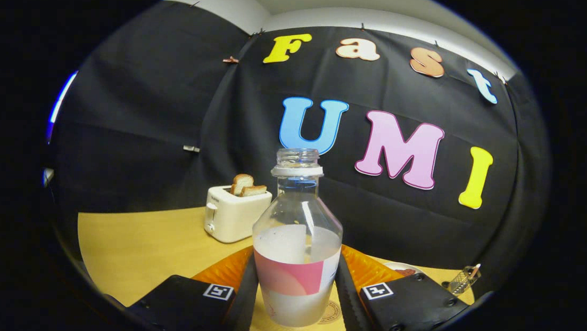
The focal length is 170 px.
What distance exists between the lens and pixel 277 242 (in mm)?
92

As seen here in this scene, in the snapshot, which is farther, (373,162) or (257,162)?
(257,162)

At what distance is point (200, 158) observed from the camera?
3.382 ft

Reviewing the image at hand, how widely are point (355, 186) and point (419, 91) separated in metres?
0.584

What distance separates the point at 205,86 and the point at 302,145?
2.769 feet

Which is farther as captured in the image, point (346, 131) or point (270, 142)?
point (270, 142)

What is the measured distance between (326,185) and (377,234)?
12.36 inches

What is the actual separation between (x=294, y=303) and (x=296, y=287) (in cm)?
2.3

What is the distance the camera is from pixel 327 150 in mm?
714

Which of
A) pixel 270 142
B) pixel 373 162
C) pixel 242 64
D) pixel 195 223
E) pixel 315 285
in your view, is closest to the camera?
pixel 315 285

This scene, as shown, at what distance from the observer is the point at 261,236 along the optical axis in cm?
9.8

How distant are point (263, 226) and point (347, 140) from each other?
64.7cm

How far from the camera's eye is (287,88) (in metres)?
0.839

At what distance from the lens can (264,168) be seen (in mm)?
837

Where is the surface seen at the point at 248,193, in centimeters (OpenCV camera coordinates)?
(-13.1, 9.4, 49.3)

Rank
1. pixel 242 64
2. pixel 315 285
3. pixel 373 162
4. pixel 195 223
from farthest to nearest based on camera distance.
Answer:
pixel 242 64 > pixel 373 162 > pixel 195 223 > pixel 315 285

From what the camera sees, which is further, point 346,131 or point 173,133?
point 173,133

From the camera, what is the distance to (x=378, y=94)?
0.640 meters

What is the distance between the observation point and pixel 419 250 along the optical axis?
491 millimetres

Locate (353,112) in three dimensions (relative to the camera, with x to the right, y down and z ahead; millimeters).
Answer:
(252, -262, 680)

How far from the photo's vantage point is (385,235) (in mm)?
569

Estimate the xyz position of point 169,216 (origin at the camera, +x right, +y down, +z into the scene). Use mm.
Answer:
(-485, 216, 524)

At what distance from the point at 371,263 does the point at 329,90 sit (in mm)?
810
